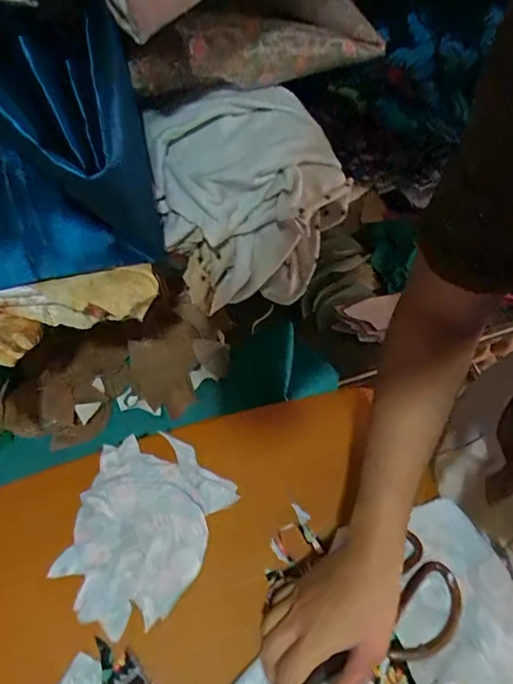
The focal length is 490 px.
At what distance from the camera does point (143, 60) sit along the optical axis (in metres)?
0.419

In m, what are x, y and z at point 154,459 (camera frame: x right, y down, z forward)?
(-0.111, 0.127, 0.526)

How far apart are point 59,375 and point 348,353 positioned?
401mm

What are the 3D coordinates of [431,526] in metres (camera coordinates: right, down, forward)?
(0.172, 0.181, 0.477)

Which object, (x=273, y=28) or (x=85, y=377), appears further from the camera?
(x=85, y=377)

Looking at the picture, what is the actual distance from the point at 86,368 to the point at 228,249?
324 mm

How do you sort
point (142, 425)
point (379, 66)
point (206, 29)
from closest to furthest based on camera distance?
point (206, 29)
point (379, 66)
point (142, 425)

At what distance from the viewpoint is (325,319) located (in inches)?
28.22

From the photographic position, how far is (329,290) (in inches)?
27.88

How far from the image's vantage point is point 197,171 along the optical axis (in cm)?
43.8

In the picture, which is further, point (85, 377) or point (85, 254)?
point (85, 377)

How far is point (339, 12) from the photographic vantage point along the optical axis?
0.458 m

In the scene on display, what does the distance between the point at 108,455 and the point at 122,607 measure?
151mm

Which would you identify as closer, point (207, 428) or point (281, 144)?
point (281, 144)

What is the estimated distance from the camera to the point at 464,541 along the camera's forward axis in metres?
0.469

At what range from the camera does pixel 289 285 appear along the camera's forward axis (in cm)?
52.4

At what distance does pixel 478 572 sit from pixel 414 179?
0.386 meters

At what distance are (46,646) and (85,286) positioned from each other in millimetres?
330

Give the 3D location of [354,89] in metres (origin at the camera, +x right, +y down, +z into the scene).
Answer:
(0.099, -0.254, 0.488)

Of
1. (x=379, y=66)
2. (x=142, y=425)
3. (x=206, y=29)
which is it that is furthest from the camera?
(x=142, y=425)

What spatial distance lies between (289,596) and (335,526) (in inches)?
4.29

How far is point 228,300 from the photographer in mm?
505

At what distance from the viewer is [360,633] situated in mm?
347
